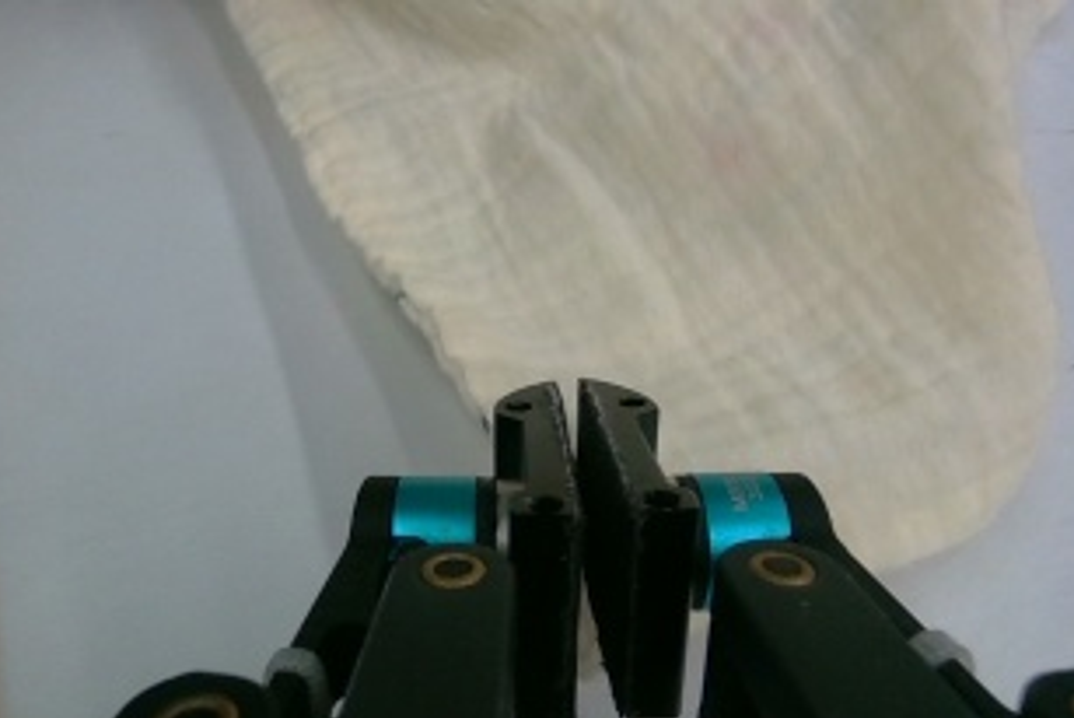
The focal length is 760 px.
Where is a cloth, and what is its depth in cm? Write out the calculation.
Position in the image: (676, 197)
Opposite edges: (383, 283), (1044, 283)
Span in the image = 1044 - 383 = 661 px
Physical span: about 15.2 cm
Distance from the camera = focal length * physical span / span in the image = 760 * 15.2 / 661 = 17.5 cm
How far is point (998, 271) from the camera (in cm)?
17.5
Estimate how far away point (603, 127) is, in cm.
19.8
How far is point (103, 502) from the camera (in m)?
0.150
